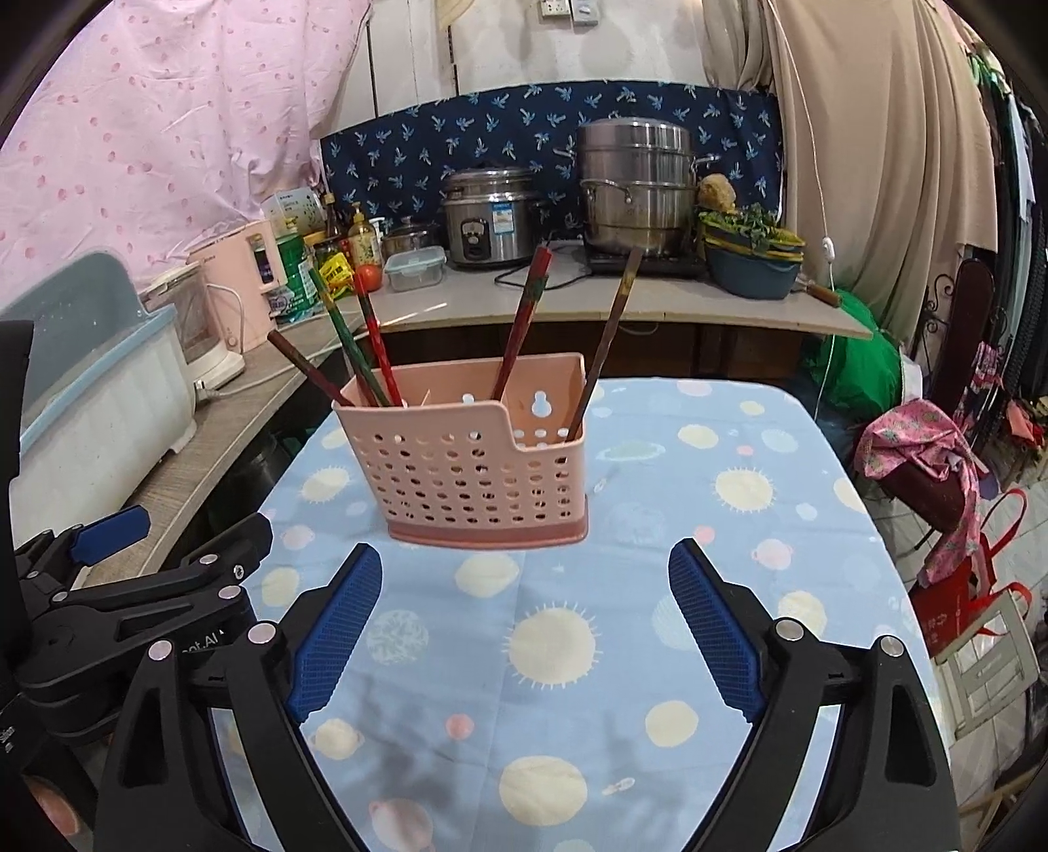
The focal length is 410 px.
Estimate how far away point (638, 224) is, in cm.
77.5
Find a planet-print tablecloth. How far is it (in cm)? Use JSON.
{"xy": [557, 643], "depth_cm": 27.0}
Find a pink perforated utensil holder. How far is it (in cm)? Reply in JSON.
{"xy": [469, 459], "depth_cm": 29.1}
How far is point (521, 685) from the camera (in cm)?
24.6
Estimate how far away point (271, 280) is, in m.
0.67
